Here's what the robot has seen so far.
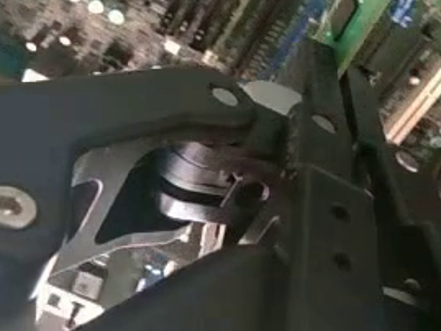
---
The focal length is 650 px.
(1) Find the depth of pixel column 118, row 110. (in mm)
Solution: 100 millimeters
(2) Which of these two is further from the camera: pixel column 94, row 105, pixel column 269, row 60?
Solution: Pixel column 269, row 60
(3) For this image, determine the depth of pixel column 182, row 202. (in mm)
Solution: 116 millimeters
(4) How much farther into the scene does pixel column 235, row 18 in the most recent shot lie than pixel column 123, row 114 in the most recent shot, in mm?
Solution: 264 millimeters
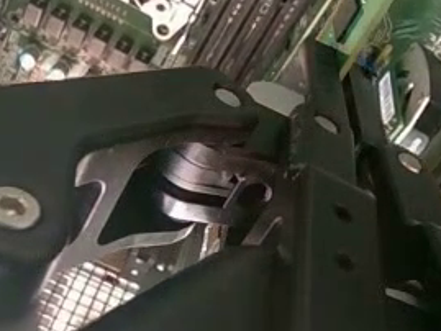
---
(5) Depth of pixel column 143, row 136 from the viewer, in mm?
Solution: 101 millimeters
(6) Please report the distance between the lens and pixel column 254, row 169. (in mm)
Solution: 119 millimeters
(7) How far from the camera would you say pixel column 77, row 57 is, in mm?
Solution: 310 millimeters
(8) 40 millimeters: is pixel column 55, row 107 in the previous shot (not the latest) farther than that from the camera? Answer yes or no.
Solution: Yes
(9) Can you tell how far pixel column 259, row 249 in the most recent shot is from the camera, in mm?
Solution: 92 millimeters
